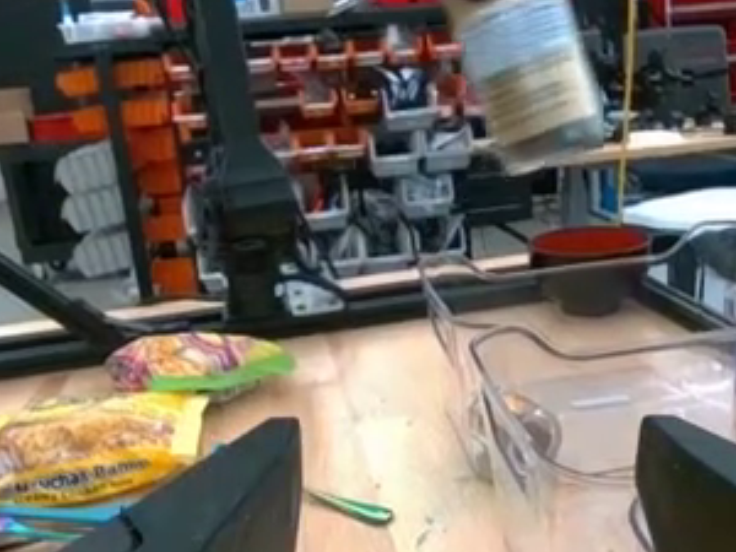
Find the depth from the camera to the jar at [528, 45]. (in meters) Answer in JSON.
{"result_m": 0.328}
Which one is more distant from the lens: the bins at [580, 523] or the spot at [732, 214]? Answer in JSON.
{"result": "spot at [732, 214]"}
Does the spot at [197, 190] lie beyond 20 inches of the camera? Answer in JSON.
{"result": true}
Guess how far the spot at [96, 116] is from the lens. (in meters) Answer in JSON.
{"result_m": 2.741}
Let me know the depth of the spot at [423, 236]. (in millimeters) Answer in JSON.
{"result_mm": 2414}
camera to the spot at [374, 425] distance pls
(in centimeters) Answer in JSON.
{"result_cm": 55.4}
